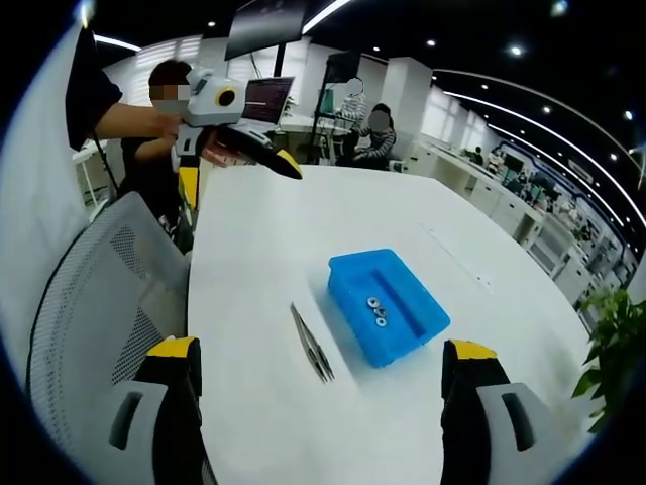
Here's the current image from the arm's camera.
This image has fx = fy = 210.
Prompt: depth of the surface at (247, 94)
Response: 79.7 cm

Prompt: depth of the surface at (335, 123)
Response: 204.1 cm

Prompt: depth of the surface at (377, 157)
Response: 200.5 cm

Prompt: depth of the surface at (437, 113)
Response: 401.2 cm

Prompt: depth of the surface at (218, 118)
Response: 20.9 cm

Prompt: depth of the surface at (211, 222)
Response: 40.2 cm

